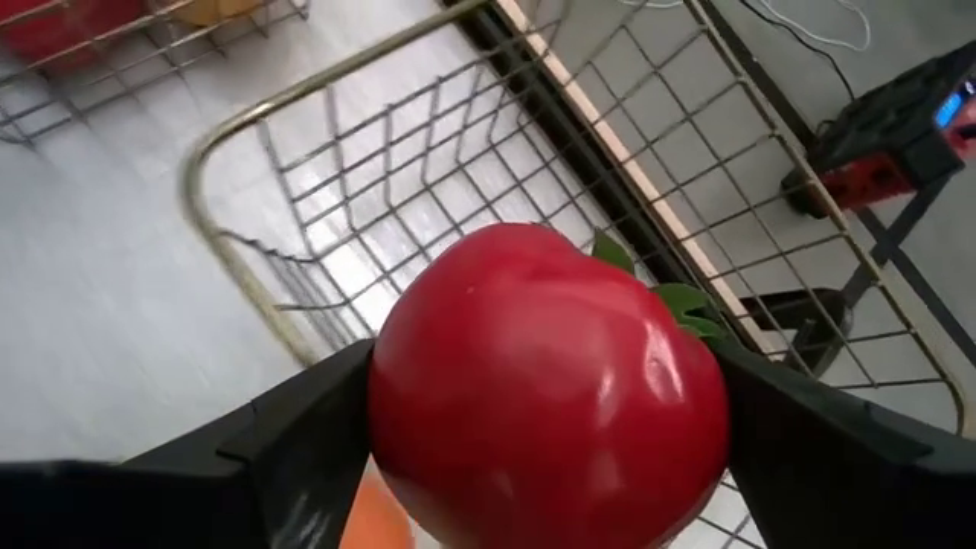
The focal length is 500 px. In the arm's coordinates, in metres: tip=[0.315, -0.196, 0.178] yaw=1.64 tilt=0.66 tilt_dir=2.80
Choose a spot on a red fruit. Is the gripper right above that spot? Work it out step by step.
Red fruit: at (545, 388)
Spot straight below the gripper: (541, 361)
Gap right in the picture ≈ -0.009 m
Gap up in the picture ≈ -0.006 m
Picture right, in the arm's axes = (cos(yaw), sin(yaw)) = (cos(1.64), sin(1.64)) = (-0.069, 0.998)
Picture up, in the arm's axes = (-sin(yaw), cos(yaw)) = (-0.998, -0.069)
Move = gap right * picture right + gap up * picture up = -0.009 * (-0.069, 0.998) + (-0.006) * (-0.998, -0.069) = (0.007, -0.009) m
Target = tip + move = (0.315, -0.196) + (0.007, -0.009) = (0.322, -0.205) m
Distance to move = sqrt(0.007^2 + (-0.009)^2) = 0.011 m
Lined up (within 0.02 m)? 0.011 < 0.02, so yes
